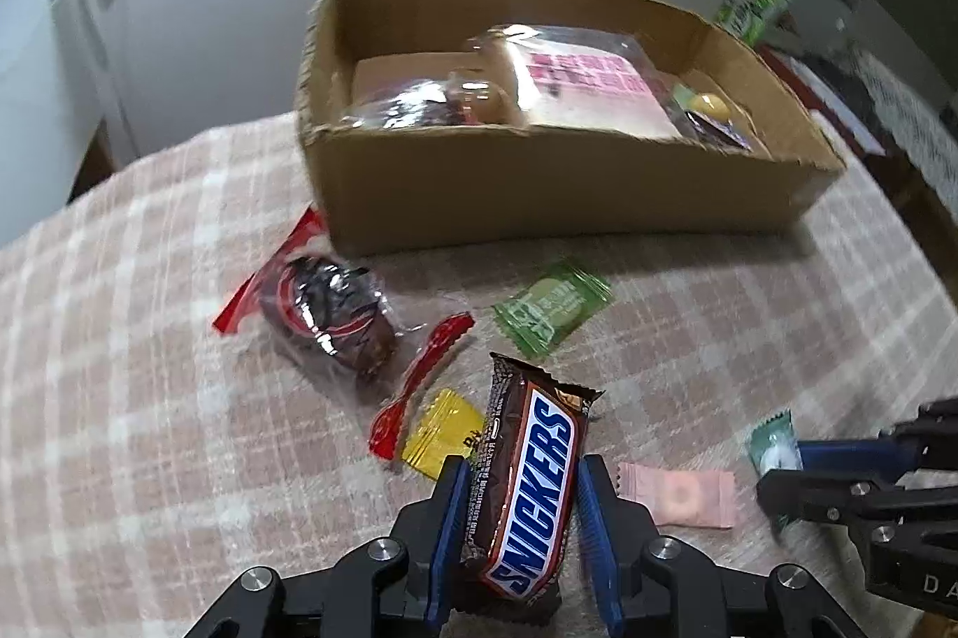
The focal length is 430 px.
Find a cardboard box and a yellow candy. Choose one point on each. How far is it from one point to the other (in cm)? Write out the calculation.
Cardboard box: at (390, 190), depth ≈ 12.5 cm
Yellow candy: at (452, 423), depth ≈ 13.7 cm
Offset across the image ≈ 7.7 cm
Depth offset = 13.7 - 12.5 = 1.2 cm
Total distance = sqrt(offset across the image^2 + depth offset^2) = sqrt(7.7^2 + 1.2^2) = 7.8 cm
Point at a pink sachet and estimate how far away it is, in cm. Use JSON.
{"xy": [677, 496], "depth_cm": 14.1}
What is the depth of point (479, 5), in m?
0.20
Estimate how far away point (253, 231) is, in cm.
15.2
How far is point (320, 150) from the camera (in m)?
0.10
